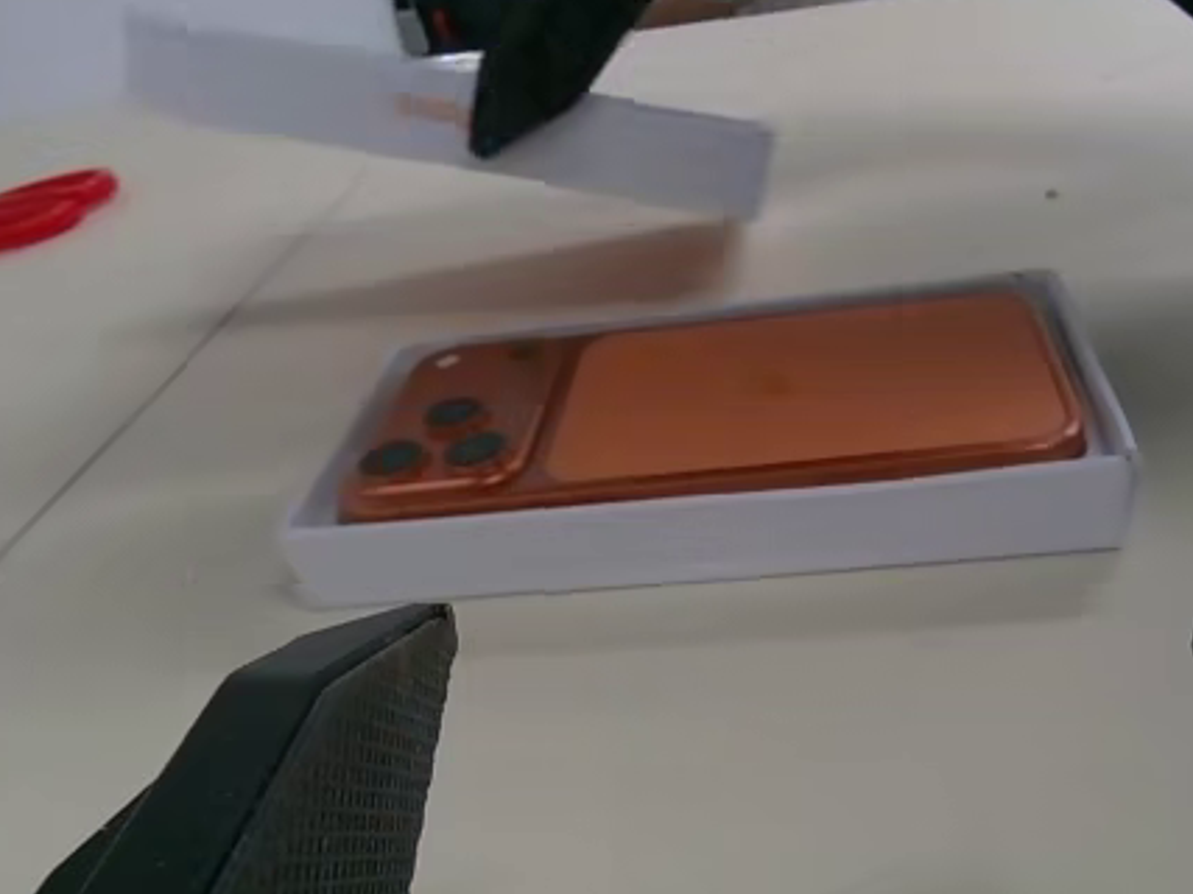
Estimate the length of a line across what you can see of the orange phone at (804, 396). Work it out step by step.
Physical span ≈ 15.8 cm
Opposite edges: (363, 447), (1065, 367)
Apparent span = √((1065 - 363)² + (447 - 367)²) = 707 px
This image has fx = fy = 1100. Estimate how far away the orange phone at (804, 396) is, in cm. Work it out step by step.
Depth = focal length × physical span / apparent span = 1100 × 15.8 / 707 = 24.6 cm
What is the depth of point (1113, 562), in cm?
21.5
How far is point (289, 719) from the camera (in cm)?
7.1
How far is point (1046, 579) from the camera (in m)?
0.214
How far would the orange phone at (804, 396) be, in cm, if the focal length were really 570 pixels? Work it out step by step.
Depth = focal length × physical span / apparent span = 570 × 15.8 / 707 = 12.7 cm
